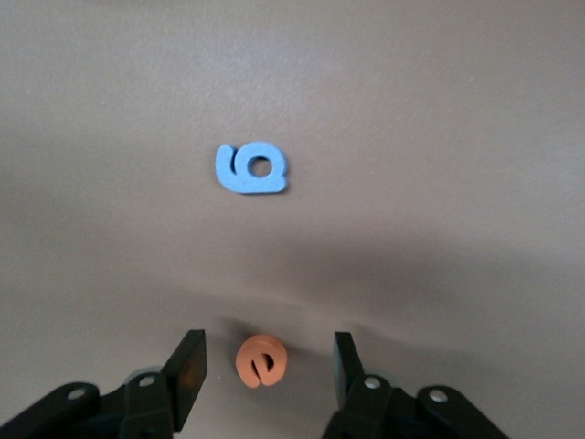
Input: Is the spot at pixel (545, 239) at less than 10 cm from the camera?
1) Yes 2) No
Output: 2)
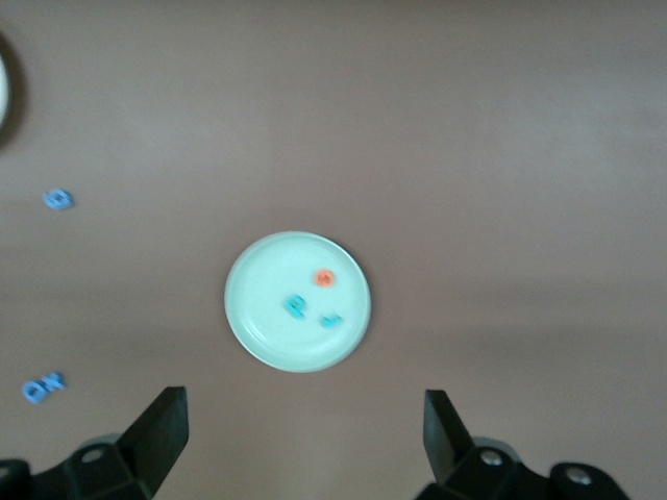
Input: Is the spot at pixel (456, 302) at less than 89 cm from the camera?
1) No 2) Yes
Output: 2)
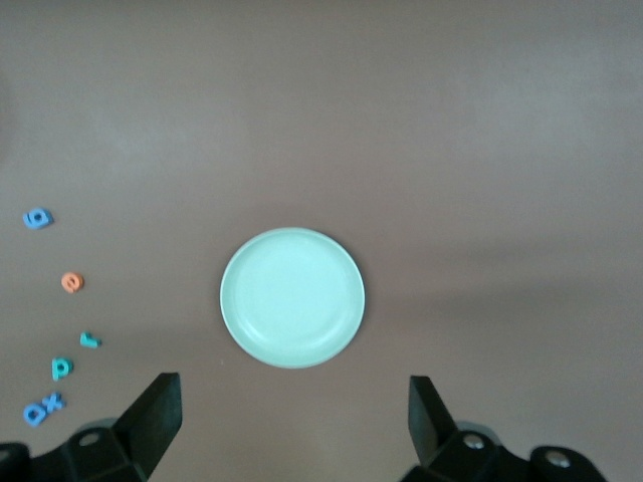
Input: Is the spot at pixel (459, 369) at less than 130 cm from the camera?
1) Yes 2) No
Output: 1)
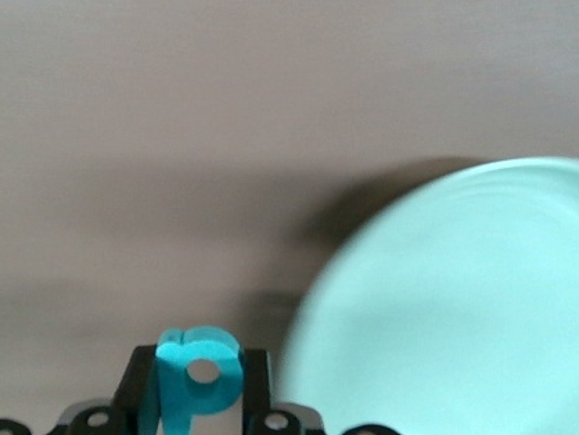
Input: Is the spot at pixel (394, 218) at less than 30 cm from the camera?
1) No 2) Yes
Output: 2)
